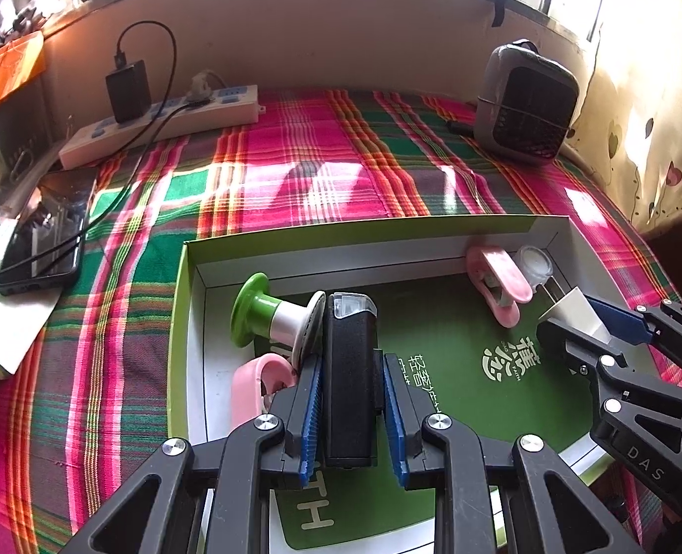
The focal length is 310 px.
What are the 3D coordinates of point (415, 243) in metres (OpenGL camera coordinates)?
(0.039, 0.018, -0.159)

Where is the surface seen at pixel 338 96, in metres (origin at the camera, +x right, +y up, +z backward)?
(-0.004, 0.244, -0.362)

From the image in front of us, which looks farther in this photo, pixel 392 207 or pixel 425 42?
pixel 425 42

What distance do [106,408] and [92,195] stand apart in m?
0.196

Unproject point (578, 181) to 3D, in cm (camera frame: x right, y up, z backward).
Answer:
(32.4, 13.5, -31.1)

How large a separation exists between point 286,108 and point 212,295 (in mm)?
272

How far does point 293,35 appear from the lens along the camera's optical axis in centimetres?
31.7

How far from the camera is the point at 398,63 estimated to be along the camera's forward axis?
36.7 centimetres

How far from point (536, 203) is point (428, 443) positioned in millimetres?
268

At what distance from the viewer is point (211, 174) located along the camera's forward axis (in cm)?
22.2

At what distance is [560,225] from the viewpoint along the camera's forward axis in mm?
178

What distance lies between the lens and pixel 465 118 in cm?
36.7

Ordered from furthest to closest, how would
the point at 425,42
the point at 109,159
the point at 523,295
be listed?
1. the point at 425,42
2. the point at 109,159
3. the point at 523,295

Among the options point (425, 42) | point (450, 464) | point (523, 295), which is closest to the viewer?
point (450, 464)

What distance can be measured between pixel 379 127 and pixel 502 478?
32.9 cm

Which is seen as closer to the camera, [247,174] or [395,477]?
[395,477]

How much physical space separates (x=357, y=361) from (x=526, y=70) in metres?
0.323

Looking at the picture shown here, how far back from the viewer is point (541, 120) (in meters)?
0.250

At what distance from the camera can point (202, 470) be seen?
0.200 feet

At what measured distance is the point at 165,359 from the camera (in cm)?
12.9

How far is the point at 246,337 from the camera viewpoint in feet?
0.405

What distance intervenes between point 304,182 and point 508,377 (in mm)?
187

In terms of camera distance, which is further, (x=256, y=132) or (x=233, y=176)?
(x=256, y=132)
